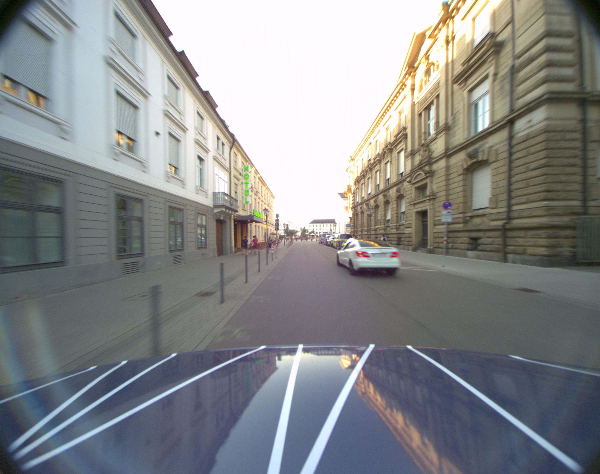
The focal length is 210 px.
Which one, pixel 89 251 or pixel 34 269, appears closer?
pixel 34 269

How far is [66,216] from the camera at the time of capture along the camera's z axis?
6120mm

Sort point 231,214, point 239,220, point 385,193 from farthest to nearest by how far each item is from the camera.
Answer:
1. point 385,193
2. point 239,220
3. point 231,214

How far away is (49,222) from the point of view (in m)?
6.02

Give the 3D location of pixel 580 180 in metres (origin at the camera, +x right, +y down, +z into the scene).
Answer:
(11.89, -2.49, 8.97)

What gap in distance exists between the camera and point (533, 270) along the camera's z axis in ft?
30.3

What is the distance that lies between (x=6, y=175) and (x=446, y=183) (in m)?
20.3

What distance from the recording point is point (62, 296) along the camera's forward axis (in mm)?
5968

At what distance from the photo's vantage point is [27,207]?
6.06 m

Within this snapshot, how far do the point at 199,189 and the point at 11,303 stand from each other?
1030 cm

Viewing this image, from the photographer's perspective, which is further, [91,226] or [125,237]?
[125,237]

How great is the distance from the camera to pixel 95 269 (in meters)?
6.92

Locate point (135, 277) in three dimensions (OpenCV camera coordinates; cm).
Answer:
(-680, 157, 863)

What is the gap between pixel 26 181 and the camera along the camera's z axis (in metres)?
5.26

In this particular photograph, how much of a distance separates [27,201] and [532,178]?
1870 centimetres

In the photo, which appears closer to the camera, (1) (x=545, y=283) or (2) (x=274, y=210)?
(1) (x=545, y=283)

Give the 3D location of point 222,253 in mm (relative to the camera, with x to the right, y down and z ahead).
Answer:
(-7211, 1276, 19304)

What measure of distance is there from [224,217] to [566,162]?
809 inches

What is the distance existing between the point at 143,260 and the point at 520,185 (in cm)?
1765

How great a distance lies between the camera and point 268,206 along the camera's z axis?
4257 centimetres

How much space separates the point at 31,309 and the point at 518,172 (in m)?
18.3

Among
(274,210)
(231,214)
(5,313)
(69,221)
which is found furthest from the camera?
(274,210)

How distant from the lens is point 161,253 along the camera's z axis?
33.6ft
